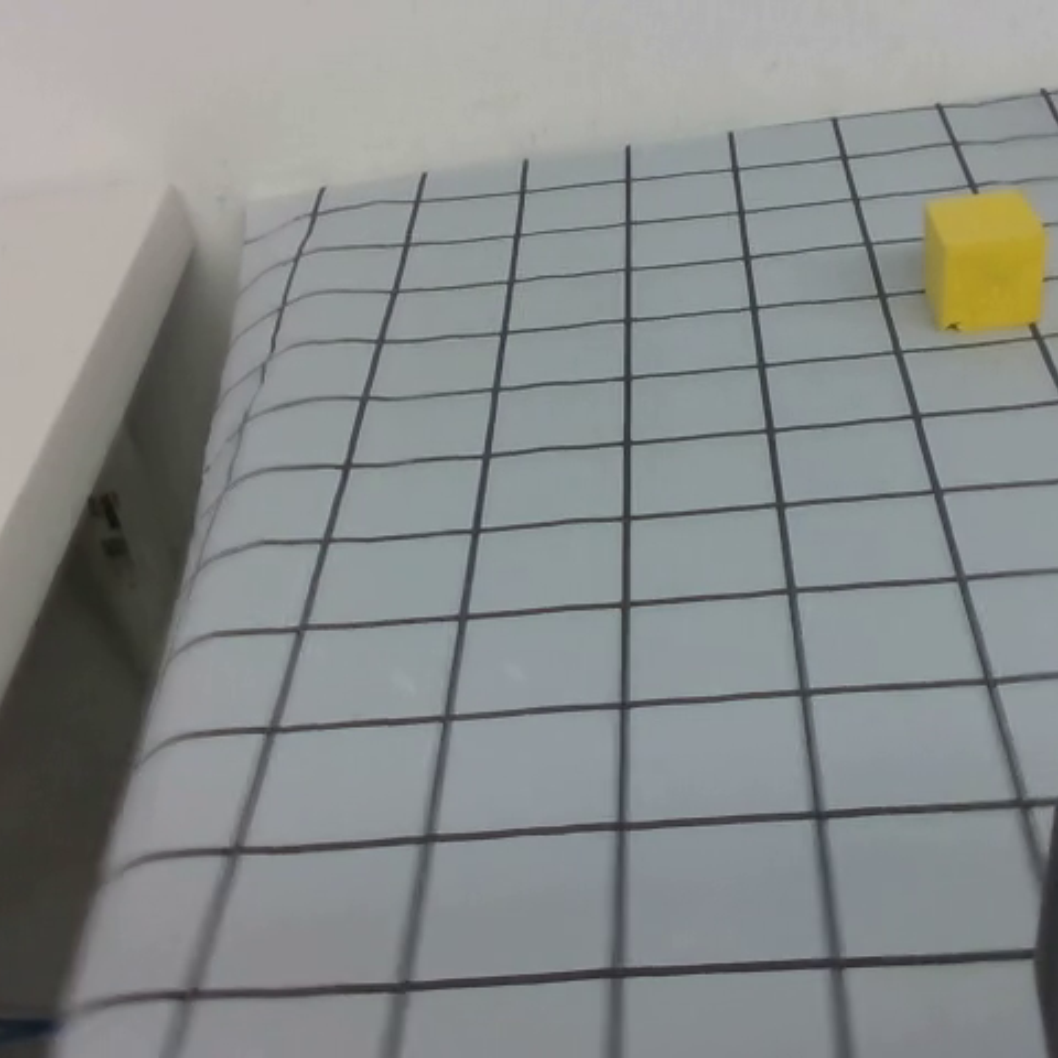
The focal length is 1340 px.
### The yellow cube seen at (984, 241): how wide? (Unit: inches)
About 1.6 inches

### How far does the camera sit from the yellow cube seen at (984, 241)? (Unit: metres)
About 0.466 metres

